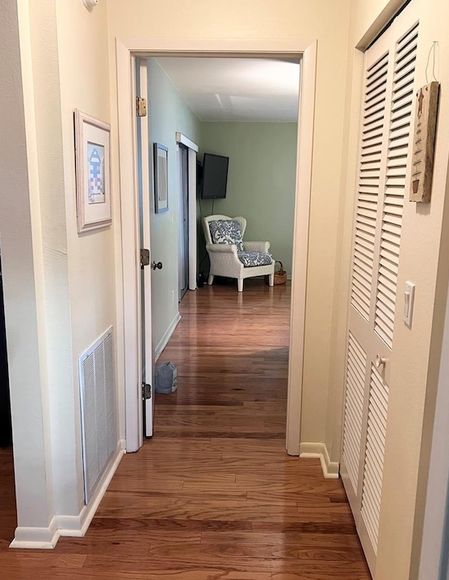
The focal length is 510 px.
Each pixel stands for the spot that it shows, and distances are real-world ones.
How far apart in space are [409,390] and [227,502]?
52.8 inches

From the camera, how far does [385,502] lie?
5.00 ft

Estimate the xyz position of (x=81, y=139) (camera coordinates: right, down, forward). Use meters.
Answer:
(-0.56, -0.59, 2.00)

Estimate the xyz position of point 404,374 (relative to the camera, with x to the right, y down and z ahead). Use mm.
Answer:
(495, 234, 1381)

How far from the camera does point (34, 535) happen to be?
6.73 feet

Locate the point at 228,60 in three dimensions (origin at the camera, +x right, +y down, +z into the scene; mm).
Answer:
(29, -1798, 3986)

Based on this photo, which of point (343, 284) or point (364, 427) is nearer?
point (364, 427)

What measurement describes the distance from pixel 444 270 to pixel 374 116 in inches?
45.6

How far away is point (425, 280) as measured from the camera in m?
1.22

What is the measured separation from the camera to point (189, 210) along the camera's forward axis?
23.1ft

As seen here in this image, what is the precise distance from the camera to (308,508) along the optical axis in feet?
7.55

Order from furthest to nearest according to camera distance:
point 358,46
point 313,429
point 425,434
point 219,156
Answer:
point 219,156
point 313,429
point 358,46
point 425,434

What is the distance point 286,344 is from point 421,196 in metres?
3.54

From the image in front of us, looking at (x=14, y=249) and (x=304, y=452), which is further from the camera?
(x=304, y=452)

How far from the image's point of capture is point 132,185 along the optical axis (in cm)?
254

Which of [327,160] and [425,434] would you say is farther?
[327,160]

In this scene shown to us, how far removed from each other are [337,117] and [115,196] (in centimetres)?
115

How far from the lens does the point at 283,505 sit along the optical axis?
2329 mm

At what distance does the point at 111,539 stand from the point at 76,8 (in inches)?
84.1

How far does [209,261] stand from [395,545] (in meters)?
6.54

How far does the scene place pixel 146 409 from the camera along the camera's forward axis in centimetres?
290

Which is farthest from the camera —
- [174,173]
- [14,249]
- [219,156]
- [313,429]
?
[219,156]

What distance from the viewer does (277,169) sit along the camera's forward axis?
8.01 metres
